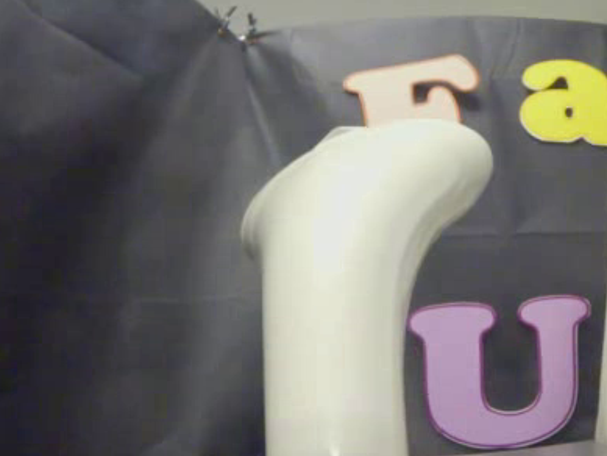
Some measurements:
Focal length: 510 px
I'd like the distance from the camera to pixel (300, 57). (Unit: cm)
109.8 centimetres

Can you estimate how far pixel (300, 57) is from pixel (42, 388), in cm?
92.4 centimetres

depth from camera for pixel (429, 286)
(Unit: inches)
33.9 inches

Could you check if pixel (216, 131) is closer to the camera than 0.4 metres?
no

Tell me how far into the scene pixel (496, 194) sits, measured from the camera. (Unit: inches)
35.0 inches

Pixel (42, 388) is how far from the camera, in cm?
48.4 centimetres

